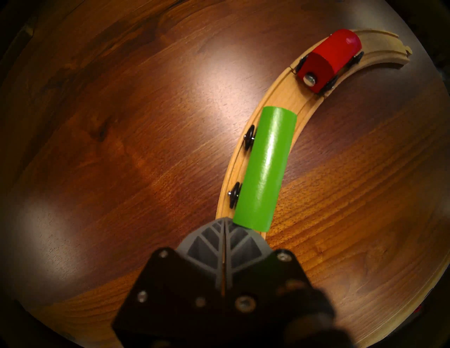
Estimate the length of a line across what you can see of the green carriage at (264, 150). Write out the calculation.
Physical size ~ 7.6 cm
Opposite edges: (244, 226), (276, 107)
Apparent size = sqrt((276 - 244)**2 + (226 - 107)**2) = 123 px
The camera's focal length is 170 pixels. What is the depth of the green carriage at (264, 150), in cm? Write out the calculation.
Distance = focal length * physical size / apparent size = 170 * 7.6 / 123 = 10.5 cm
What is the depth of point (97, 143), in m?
0.149
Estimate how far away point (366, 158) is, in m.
0.136
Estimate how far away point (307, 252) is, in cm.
13.7
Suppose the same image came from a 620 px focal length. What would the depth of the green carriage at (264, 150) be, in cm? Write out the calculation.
Distance = focal length * physical size / apparent size = 620 * 7.6 / 123 = 38.3 cm
